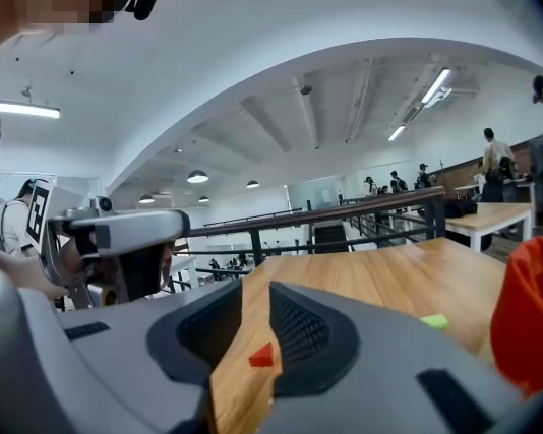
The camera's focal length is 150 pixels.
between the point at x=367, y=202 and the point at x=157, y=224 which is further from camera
point at x=367, y=202
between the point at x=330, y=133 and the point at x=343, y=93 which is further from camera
point at x=330, y=133
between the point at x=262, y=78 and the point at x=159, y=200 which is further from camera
point at x=159, y=200
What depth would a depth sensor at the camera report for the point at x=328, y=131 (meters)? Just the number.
4.68
